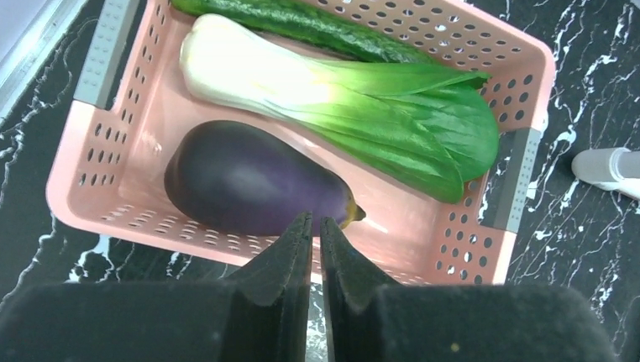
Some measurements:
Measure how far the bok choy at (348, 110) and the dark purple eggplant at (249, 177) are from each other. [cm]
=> The distance is about 8.4cm.
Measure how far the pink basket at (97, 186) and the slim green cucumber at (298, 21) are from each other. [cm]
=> The distance is about 18.1cm.
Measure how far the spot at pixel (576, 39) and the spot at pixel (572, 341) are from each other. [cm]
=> The distance is about 46.8cm.
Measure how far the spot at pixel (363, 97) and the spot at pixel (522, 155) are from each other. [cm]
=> The distance is about 12.9cm.
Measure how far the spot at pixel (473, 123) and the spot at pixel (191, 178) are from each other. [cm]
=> The distance is about 19.9cm.
